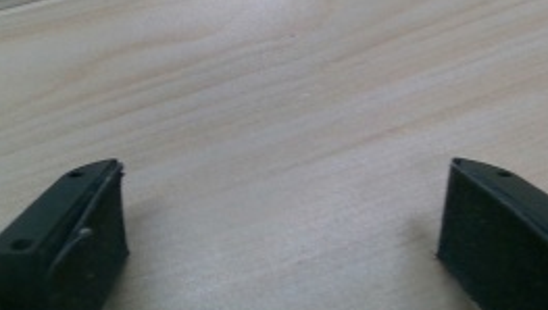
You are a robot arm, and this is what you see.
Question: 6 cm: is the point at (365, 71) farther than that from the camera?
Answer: Yes

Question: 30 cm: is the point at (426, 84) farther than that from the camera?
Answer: No

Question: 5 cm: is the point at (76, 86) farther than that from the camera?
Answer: Yes

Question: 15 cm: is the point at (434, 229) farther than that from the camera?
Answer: No

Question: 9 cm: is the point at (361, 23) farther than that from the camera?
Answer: Yes

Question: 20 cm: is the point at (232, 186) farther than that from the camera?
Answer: No

